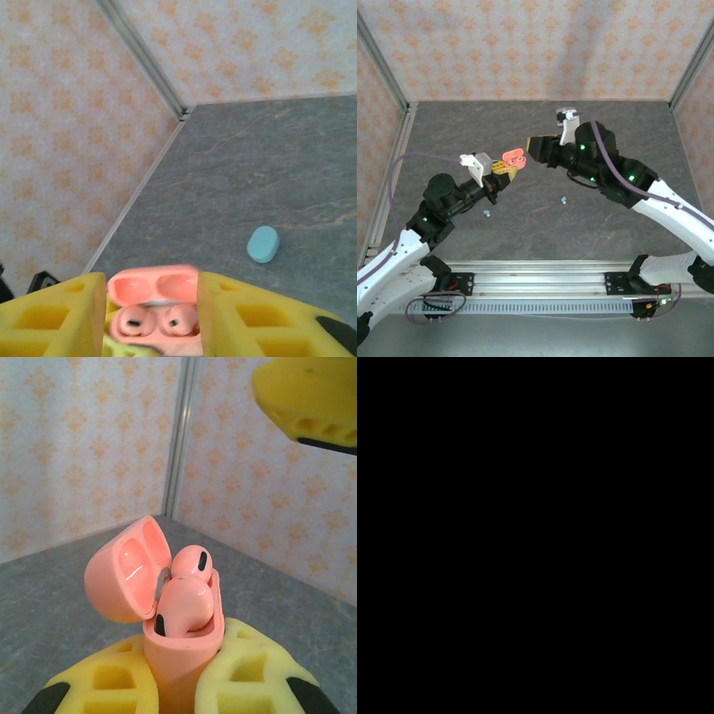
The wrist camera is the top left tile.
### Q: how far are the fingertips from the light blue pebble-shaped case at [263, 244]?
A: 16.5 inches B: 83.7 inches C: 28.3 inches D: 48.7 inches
A: 16.5 inches

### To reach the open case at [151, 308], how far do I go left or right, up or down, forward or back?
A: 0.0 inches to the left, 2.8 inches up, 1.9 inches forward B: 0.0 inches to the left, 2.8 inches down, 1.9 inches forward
B: 0.0 inches to the left, 2.8 inches down, 1.9 inches forward

